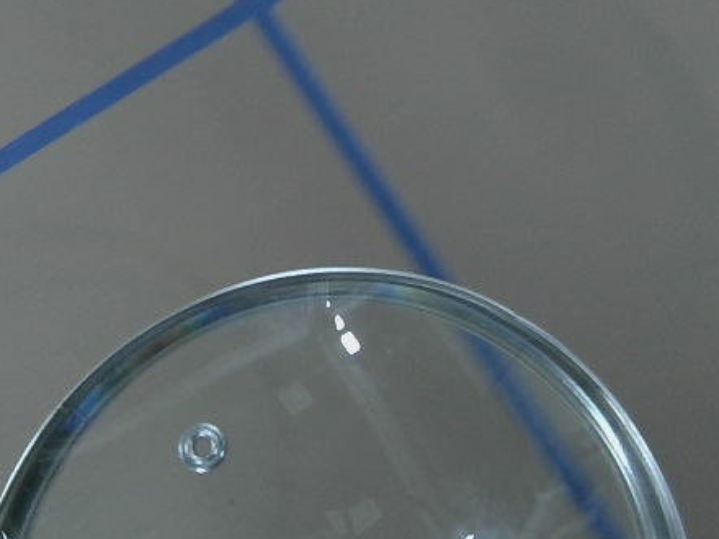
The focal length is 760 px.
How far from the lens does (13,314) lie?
33.5 cm

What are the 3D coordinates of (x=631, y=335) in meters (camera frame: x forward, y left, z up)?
(0.343, -0.119, -0.029)

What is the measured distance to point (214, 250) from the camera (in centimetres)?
33.7

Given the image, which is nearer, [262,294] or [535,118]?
[262,294]

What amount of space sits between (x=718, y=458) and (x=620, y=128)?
15.1cm

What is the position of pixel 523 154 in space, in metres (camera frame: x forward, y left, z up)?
(0.340, -0.073, 0.051)

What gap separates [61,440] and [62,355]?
12.9 centimetres

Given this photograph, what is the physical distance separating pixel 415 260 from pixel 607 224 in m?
0.09

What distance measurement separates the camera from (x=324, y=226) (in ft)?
1.11

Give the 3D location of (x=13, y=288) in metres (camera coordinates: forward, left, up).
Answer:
(0.335, 0.156, -0.009)

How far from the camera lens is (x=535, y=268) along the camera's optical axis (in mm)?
341

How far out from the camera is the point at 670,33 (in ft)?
1.12

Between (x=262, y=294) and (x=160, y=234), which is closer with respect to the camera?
(x=262, y=294)

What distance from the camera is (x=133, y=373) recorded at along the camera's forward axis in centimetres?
22.4

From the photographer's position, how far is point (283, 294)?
0.23m

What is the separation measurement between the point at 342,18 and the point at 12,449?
0.804ft

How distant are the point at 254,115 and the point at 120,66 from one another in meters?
0.07

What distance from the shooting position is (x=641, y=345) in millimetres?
343

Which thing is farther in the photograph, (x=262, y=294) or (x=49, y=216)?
(x=49, y=216)

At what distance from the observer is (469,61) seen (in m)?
0.34

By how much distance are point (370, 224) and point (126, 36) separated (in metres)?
0.14
